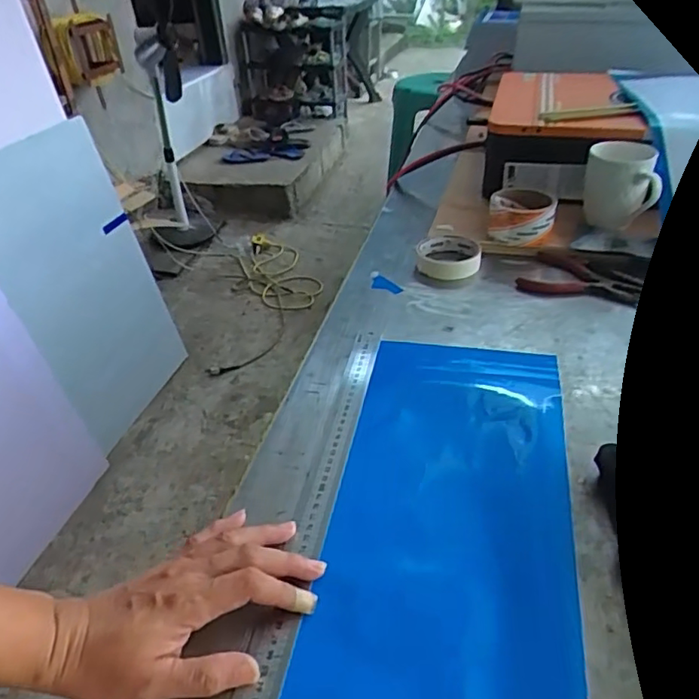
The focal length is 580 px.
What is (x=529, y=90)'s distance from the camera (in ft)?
3.453

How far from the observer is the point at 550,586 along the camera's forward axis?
405mm

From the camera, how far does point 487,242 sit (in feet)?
2.556

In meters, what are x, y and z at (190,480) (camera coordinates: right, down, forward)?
(-0.396, 0.328, 1.459)

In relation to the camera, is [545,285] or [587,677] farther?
[545,285]

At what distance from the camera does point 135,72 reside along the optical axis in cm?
216.6

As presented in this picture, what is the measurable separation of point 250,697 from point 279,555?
0.289ft

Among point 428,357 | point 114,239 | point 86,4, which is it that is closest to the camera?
point 428,357

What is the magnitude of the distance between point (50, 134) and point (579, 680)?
4.995ft

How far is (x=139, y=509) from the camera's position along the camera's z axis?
1400 mm

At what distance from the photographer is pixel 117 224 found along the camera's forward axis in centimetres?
158.0

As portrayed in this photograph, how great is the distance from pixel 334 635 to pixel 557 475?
8.69 inches

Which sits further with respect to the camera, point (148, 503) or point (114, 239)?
point (114, 239)

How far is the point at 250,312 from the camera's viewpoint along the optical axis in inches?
81.67

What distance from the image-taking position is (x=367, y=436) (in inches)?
20.97

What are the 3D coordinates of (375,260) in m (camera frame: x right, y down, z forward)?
(0.036, -0.123, 0.807)

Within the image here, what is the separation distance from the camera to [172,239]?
7.683ft

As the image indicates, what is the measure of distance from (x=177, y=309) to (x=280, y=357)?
1.599ft

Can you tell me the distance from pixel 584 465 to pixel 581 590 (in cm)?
11.7

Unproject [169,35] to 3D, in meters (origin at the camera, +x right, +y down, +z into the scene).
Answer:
(-0.663, -1.152, 2.147)

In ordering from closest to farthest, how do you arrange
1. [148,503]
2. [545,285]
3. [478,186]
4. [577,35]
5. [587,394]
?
[587,394]
[545,285]
[478,186]
[577,35]
[148,503]

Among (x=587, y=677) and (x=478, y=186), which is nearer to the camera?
(x=587, y=677)

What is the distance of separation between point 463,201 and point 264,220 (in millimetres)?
1854
